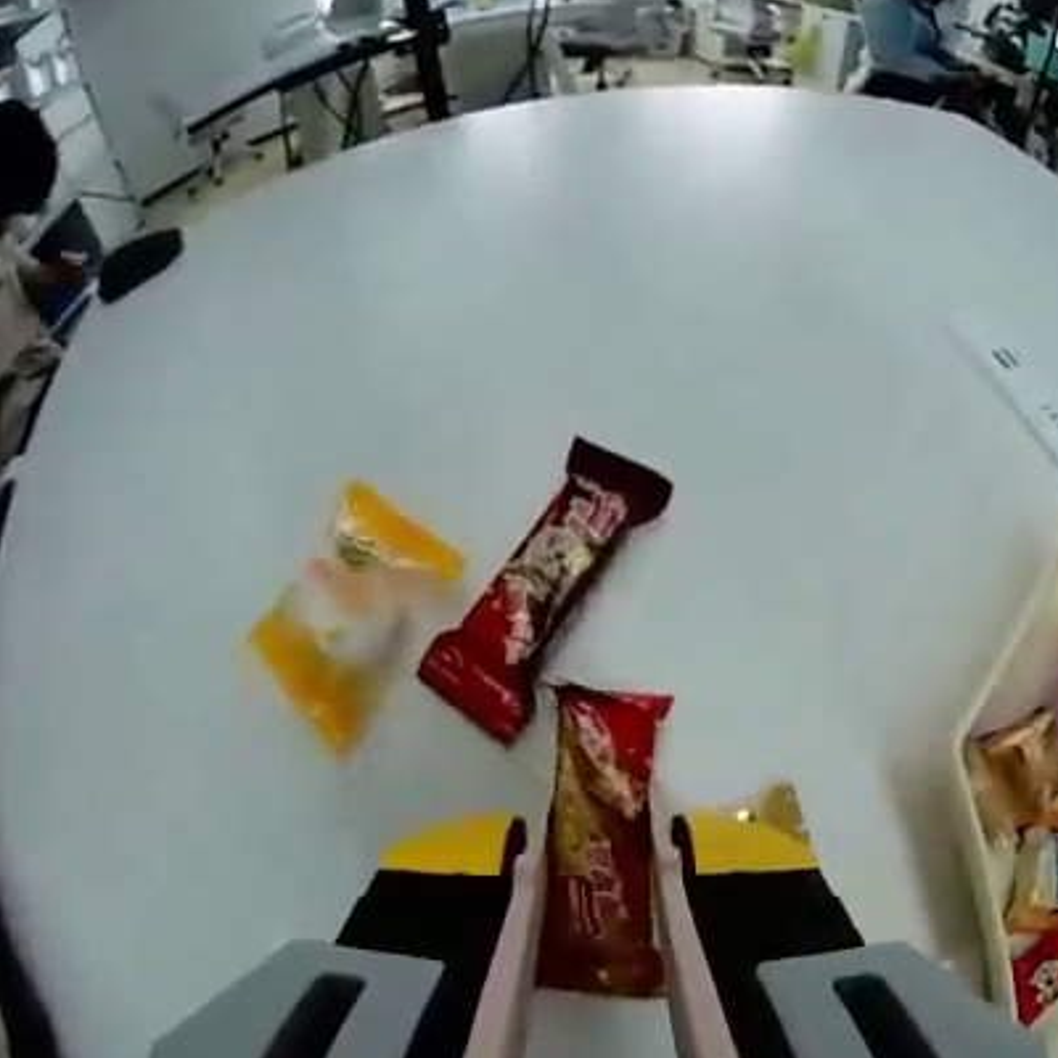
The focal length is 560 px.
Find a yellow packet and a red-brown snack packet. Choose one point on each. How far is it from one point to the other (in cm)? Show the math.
Yellow packet: pixel (334, 630), depth ≈ 15.1 cm
Red-brown snack packet: pixel (480, 667), depth ≈ 15.5 cm
Offset in the image plane ≈ 4.5 cm
Depth offset = 15.5 − 15.1 = 0.4 cm
Distance = √(offset in the image plane² + depth offset²) = √(4.5² + 0.4²) = 4.5 cm
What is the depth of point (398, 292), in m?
0.259
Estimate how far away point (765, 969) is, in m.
0.053
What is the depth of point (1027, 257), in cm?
29.5
